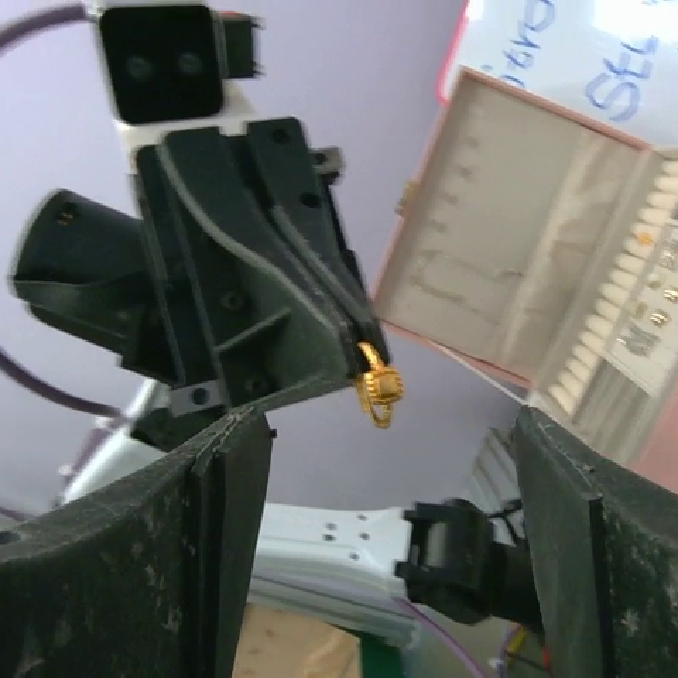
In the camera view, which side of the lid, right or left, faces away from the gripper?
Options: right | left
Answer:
right
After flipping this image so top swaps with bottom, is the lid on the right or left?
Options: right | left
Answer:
right
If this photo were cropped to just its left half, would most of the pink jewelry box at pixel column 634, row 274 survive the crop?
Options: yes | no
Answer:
no
